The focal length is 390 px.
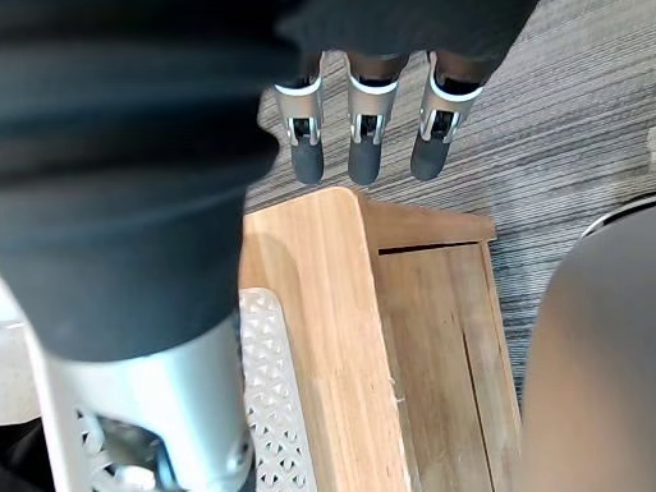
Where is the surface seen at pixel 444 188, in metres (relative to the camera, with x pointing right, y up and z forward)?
(0.193, 0.095, 0.645)

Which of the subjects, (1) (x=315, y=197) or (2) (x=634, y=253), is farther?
(1) (x=315, y=197)

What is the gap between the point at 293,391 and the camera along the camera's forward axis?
0.236 meters

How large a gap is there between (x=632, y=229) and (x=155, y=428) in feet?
0.546

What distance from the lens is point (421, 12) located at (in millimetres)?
65

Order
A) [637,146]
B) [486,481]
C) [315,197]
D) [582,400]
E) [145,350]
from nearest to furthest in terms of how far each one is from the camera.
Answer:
[145,350] → [582,400] → [315,197] → [486,481] → [637,146]

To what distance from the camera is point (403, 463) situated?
0.204 m

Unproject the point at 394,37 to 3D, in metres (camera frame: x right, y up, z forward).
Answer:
(0.011, 0.036, 0.069)

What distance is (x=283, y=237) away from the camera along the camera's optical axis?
0.239 metres

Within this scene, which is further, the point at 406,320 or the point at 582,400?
the point at 406,320

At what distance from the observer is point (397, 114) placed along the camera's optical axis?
0.680 m

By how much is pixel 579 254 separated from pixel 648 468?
85 mm

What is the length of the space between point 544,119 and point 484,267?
0.791 feet

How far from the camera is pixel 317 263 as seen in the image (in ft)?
0.747

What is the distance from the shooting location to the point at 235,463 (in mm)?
92

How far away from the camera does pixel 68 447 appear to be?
12.4 centimetres

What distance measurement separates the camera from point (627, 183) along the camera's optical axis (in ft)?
1.679

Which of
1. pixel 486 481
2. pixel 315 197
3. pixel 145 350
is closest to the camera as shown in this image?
pixel 145 350

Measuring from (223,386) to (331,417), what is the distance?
16.6 cm

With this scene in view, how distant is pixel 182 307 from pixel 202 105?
0.033 meters

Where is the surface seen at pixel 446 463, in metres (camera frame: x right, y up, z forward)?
(0.083, -0.152, 0.260)

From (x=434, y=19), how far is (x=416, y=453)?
224 mm

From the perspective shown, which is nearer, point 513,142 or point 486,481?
point 486,481
